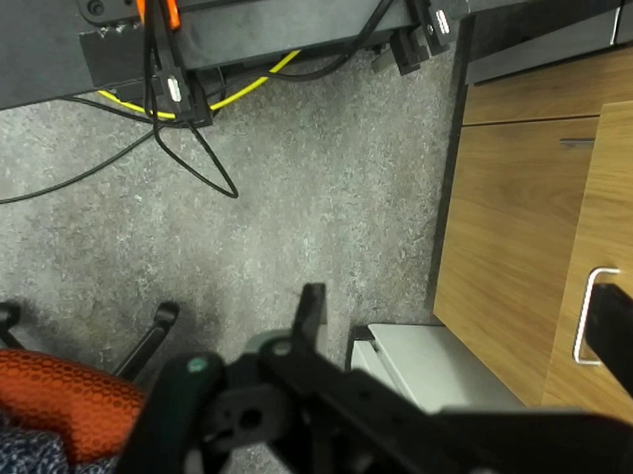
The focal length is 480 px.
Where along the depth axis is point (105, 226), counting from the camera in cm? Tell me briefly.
Maybe 117.6 centimeters.

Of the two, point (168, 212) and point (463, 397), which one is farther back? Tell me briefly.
Point (168, 212) is deeper.

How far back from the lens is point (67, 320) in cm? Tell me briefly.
Somewhere near 121.6 centimeters.

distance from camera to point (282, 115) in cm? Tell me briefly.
112.9 centimeters.

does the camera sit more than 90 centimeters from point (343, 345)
Yes

